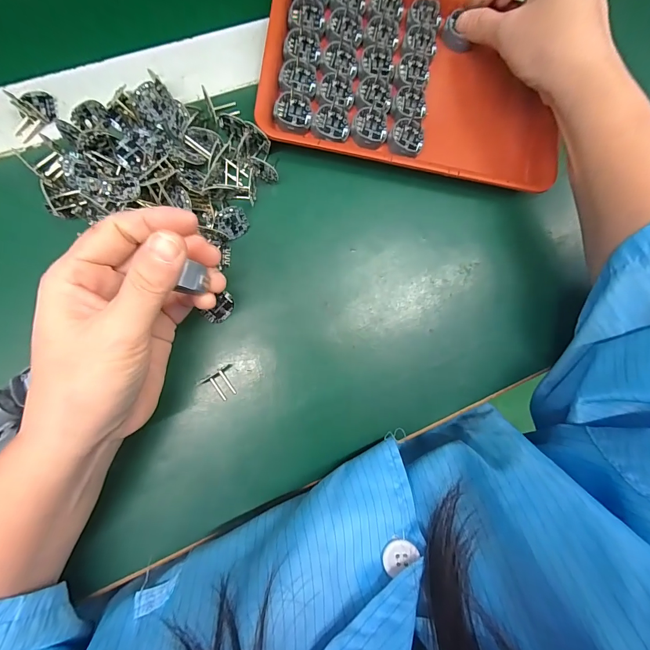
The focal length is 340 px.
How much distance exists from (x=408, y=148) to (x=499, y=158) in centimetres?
8.2

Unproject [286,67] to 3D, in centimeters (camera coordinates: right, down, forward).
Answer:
(-2.9, -19.6, 25.8)

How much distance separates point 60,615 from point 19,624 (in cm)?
2.6

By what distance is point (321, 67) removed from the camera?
261mm

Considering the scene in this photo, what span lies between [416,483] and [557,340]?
169 millimetres

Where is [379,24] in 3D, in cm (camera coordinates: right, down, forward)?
(4.3, -24.0, 27.0)

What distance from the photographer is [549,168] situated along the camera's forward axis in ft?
0.90

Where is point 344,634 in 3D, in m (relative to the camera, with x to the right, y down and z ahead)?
(0.009, 0.140, 0.153)

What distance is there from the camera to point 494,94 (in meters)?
0.29

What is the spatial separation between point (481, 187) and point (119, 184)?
10.77 inches

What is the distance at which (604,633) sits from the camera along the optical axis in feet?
0.43

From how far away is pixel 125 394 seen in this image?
156mm

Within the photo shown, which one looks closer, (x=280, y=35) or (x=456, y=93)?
(x=280, y=35)

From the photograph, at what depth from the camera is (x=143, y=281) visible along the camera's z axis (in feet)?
0.47

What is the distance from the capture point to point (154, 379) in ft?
0.63

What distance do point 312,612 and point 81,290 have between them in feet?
0.61

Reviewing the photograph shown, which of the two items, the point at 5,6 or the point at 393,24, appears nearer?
the point at 393,24

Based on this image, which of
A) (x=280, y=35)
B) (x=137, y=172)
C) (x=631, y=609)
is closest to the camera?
(x=631, y=609)

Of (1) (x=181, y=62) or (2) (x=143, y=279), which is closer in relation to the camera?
(2) (x=143, y=279)

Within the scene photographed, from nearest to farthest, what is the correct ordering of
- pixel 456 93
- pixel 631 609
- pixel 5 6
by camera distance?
pixel 631 609, pixel 456 93, pixel 5 6

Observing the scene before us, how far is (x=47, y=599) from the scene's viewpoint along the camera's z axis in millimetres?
185

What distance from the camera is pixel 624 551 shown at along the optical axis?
146 mm
